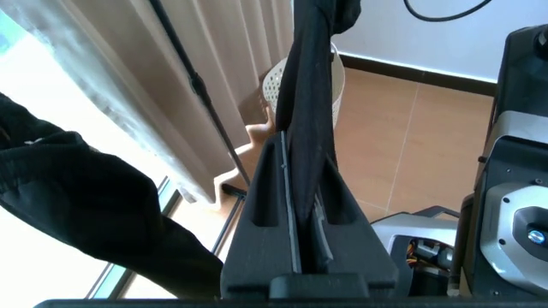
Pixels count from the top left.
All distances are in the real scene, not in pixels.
### Say how far the spot at <457, 76> is from the spot at <143, 293>.
~1886 millimetres

### Say the depth of the spot at <106, 17>.
~650 millimetres

### which one closer to camera, the spot at <143, 293> or the spot at <457, 76>?
the spot at <143, 293>

### Camera-to-spot at <59, 162> range?
~336 millimetres

### depth check: the spot at <404, 285> beyond the spot at <480, 144>?
no

### depth from camera for the spot at <209, 37>
~962 millimetres

### Now find how far the spot at <209, 37> is from the spot at <480, 144>.
~1340 millimetres

